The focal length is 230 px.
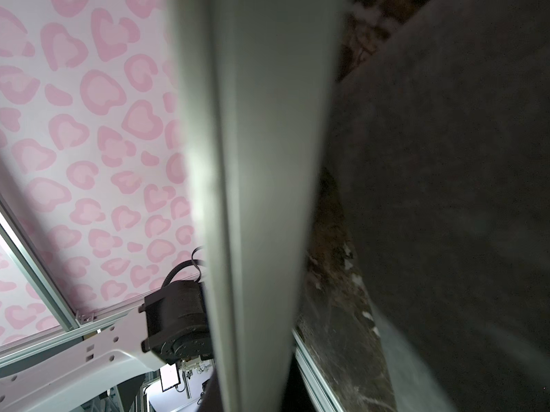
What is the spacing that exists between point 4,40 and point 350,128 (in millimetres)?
539

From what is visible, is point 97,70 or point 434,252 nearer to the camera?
point 434,252

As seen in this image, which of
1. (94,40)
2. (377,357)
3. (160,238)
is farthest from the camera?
(160,238)

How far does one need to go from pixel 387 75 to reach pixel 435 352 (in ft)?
0.27

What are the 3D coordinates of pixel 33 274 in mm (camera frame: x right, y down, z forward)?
(-513, 136, 438)

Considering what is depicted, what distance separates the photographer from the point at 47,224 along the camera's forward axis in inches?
17.46

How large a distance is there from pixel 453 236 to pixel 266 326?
53 millimetres

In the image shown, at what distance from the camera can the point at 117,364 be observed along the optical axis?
24.1cm

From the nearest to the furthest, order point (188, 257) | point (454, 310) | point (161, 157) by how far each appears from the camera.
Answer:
point (454, 310)
point (161, 157)
point (188, 257)

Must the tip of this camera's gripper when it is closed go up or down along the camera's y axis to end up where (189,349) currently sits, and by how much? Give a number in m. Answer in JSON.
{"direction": "down", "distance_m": 0.108}

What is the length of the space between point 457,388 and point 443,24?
0.307 feet

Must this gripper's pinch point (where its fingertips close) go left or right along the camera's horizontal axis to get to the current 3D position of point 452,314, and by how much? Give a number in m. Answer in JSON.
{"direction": "right", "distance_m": 0.059}

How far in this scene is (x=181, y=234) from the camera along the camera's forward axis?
0.61 m

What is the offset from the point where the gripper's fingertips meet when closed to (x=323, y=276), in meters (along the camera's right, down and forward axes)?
(0.046, 0.001, 0.093)

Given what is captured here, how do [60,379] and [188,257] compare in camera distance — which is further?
[188,257]

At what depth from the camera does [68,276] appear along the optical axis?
509mm

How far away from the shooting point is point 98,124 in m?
0.42

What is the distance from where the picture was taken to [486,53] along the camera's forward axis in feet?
0.17

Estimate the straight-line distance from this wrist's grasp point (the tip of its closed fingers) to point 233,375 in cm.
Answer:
4.0

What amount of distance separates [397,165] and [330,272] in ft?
0.39

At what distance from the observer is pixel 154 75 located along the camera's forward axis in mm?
426

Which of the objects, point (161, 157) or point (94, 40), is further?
point (161, 157)

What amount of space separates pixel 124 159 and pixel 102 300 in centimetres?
38.1

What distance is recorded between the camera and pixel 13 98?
34.4 centimetres

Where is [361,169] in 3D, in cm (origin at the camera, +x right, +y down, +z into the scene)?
(3.1, -1.2, 8.8)

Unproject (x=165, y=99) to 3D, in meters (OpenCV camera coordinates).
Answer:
(-0.225, -0.205, 0.454)

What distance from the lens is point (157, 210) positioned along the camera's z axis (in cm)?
54.7
